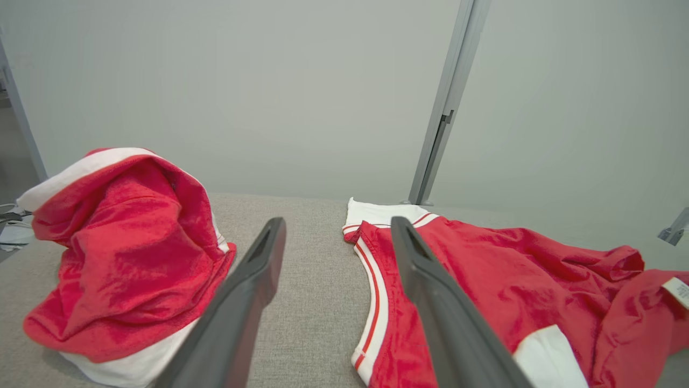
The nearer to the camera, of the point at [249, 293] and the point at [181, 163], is the point at [249, 293].
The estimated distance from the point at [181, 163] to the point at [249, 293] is 710 mm.
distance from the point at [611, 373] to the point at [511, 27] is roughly 698 mm
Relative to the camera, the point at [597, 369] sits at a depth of 186 mm.
